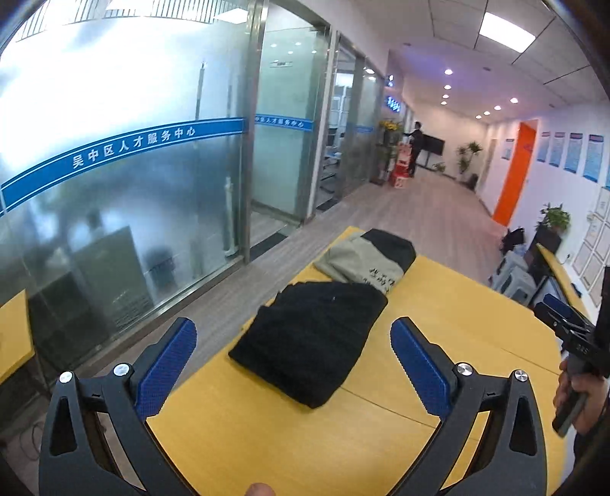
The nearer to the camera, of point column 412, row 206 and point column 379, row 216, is point column 379, row 216.
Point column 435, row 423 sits 398 mm from the camera.
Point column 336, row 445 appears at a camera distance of 370 mm.
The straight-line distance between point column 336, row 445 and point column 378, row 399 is 163 mm.
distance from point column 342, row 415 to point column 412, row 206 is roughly 4203 mm
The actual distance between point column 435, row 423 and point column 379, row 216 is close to 3167 mm.
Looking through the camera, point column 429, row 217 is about 3631 mm away.
